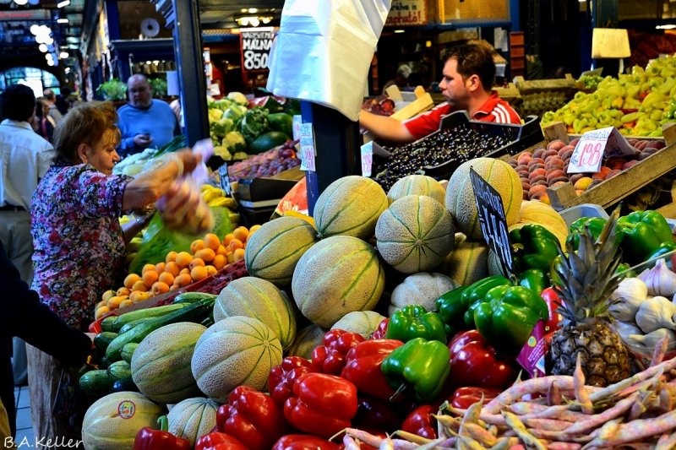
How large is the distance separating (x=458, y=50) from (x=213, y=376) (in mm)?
3666

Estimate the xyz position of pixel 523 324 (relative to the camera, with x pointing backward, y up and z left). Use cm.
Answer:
(-154, -21, -40)

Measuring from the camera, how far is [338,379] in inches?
62.1

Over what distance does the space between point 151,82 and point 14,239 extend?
547 cm

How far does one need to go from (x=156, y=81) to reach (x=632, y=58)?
33.2 feet

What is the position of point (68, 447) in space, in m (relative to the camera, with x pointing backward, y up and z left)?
(-2.74, -0.85, 1.03)

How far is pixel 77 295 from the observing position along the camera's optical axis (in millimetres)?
3873

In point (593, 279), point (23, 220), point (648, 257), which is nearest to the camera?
point (593, 279)

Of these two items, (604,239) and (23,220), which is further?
(23,220)

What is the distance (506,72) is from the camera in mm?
12195

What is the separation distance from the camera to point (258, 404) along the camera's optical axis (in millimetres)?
1637

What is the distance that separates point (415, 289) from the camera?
7.16ft

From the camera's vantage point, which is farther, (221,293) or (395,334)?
(221,293)

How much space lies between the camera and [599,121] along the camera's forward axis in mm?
5496

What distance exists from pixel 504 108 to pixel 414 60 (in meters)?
10.7

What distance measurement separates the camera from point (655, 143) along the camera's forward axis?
147 inches

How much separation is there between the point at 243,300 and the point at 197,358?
0.34 metres

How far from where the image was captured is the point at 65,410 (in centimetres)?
280

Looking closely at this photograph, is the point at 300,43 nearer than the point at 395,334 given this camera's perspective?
No

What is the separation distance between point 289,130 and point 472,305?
5.46 metres

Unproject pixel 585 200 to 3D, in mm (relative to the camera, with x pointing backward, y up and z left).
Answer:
(-3229, 111, -1115)

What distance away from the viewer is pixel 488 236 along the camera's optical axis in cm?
206

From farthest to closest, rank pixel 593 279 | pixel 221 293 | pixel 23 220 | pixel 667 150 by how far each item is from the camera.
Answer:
pixel 23 220 → pixel 667 150 → pixel 221 293 → pixel 593 279
